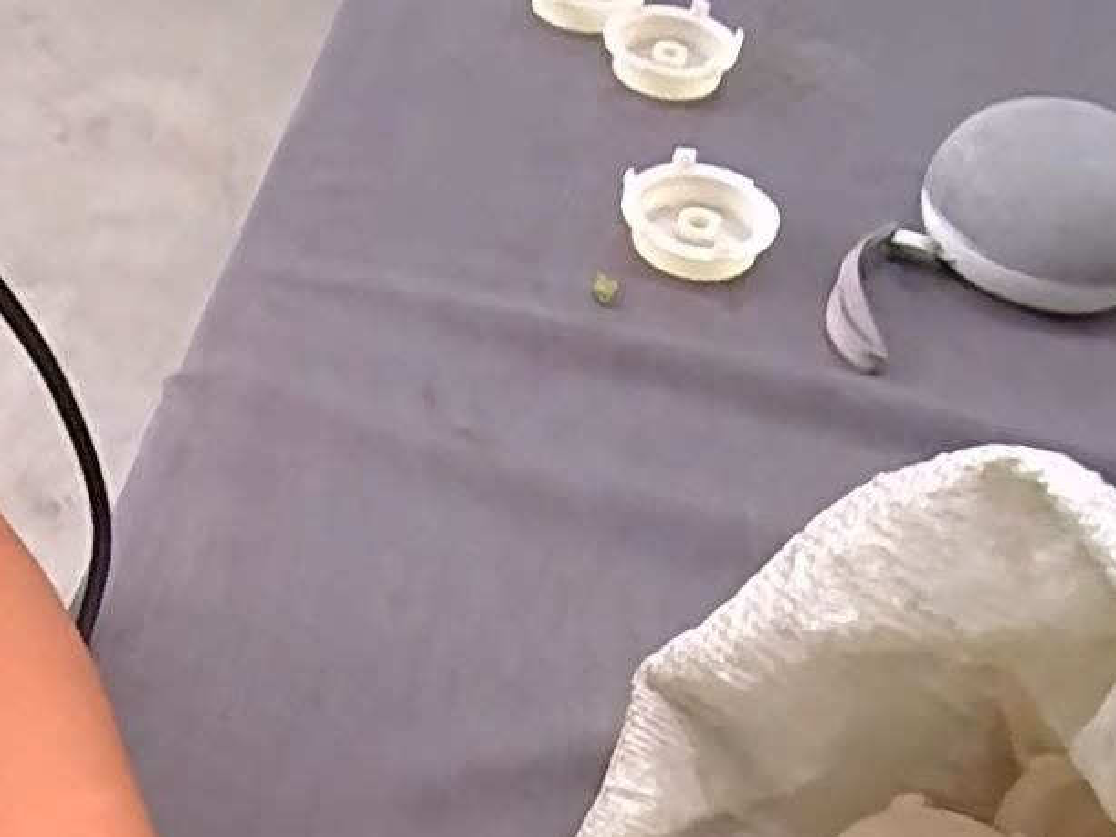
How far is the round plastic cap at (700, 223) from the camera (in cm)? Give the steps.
Endpoints: (621, 214), (780, 214)
Actual size ≈ 6.0 cm
Size in pixels = 780 − 621 = 159 px
Focal length ≈ 1240 px
Depth = focal length × actual size ÷ size in pixels = 1240 × 6.0 ÷ 159 = 46.8 cm
